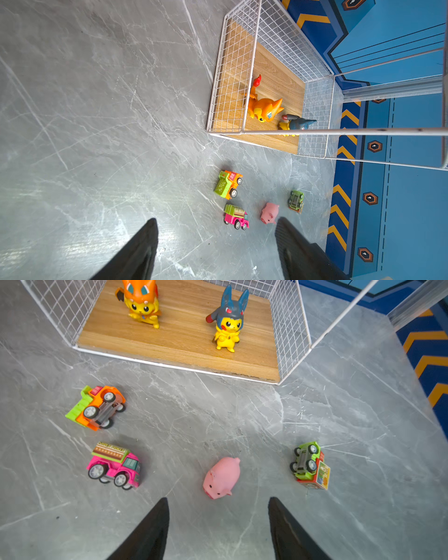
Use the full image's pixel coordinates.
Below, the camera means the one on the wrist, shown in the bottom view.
(1) The pink car seen at (x=113, y=465) on the left side of the tool?
Solution: Yes.
(2) Is the orange-and-green car seen at (x=97, y=407) rightward of where the gripper currently is?
Solution: No.
(3) Along the gripper's pointing direction, how far is the fingertip plane from the orange-and-green car seen at (x=97, y=407)? Tell me briefly.
Solution: Approx. 9 cm.
(4) What left-right shift would put the TCP in line with the green car seen at (x=310, y=465)? Tell me briefly.
Solution: About 11 cm to the right.
